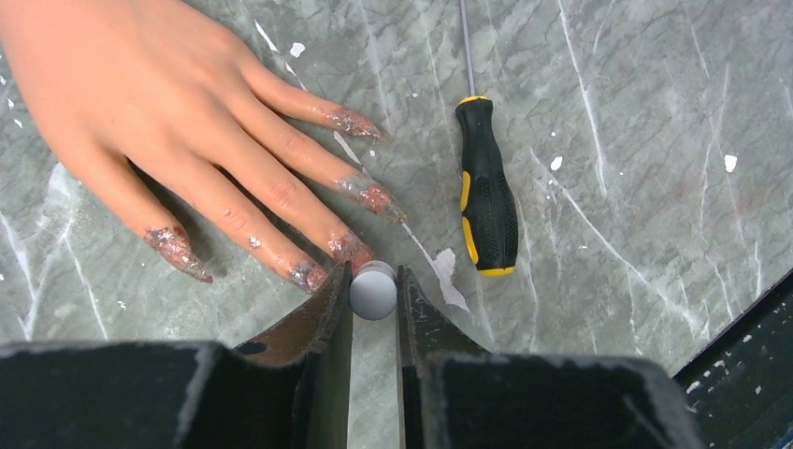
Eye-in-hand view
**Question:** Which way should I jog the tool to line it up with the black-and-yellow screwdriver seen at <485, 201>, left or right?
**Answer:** From what I can see, right.

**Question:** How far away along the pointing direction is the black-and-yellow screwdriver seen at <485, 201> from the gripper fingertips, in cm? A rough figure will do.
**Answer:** Close to 4 centimetres.

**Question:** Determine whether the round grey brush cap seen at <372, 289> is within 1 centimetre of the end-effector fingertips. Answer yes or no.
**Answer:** No

